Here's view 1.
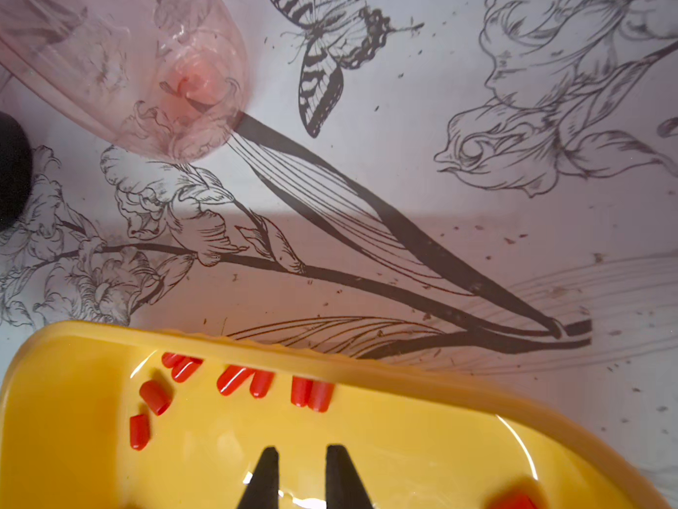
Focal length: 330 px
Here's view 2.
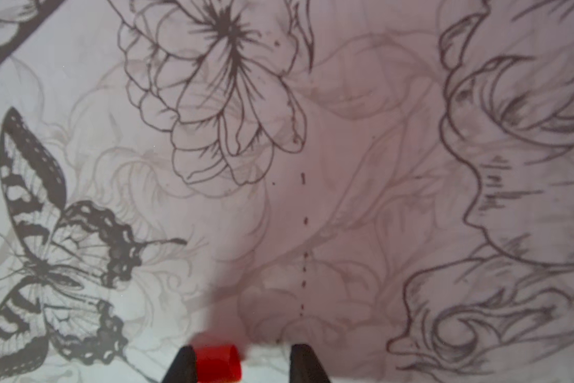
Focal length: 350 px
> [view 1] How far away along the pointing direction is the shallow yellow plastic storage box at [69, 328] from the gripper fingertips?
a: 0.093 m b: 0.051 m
b
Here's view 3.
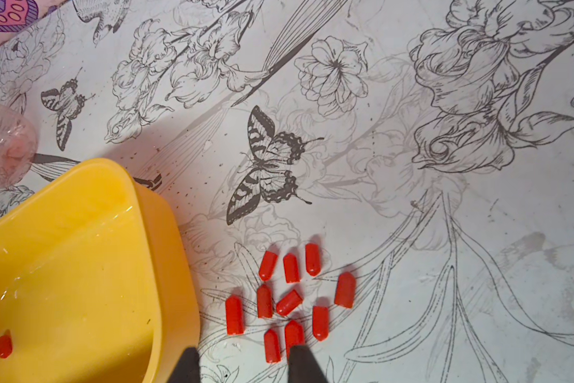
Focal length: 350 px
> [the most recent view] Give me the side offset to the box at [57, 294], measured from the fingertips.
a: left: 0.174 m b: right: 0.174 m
a
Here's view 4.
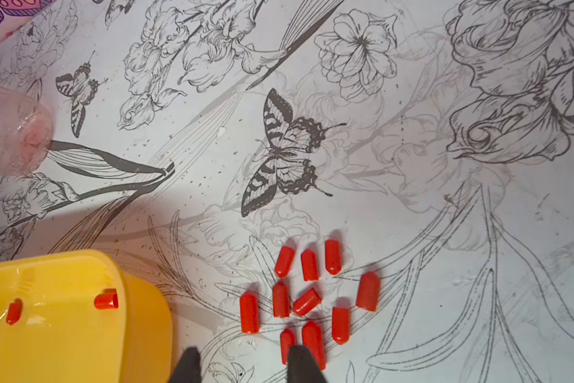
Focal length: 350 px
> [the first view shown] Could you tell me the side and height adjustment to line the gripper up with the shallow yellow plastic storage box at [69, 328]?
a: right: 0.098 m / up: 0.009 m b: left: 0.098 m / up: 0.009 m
b
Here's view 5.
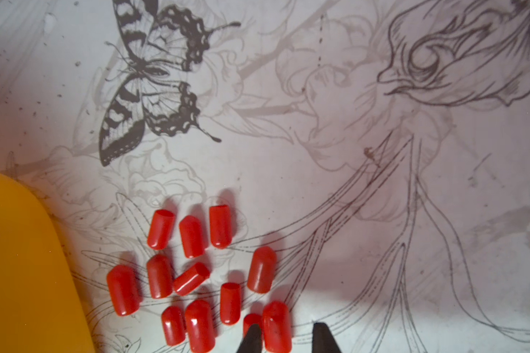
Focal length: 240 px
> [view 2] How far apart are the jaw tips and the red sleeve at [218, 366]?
0.010 m
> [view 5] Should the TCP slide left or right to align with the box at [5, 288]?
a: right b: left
b
